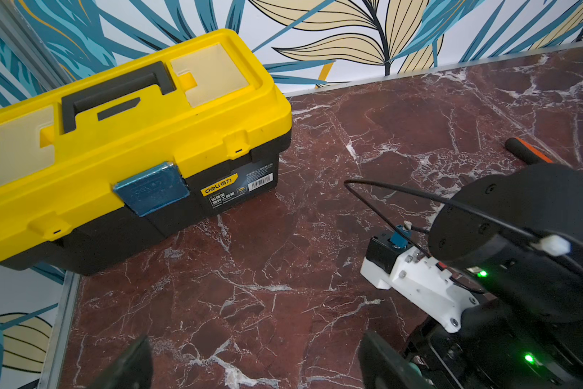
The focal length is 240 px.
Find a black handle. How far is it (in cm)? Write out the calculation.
Location: (120, 89)
Opposite edges: (62, 116), (168, 74)
Size in the image = √((168 - 62)² + (116 - 74)²) = 114 px
Actual size ≈ 12.7 cm
Distance from the camera = focal length × actual size / size in the image = 240 × 12.7 / 114 = 26.7 cm
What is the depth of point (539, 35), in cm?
52.9
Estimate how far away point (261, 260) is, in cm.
35.8
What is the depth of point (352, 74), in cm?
53.8
